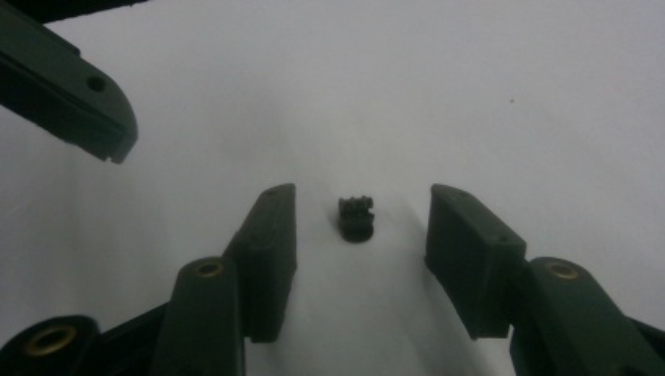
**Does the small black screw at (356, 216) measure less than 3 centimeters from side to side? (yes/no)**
yes

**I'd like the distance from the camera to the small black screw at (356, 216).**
Maybe 11.5 centimeters.

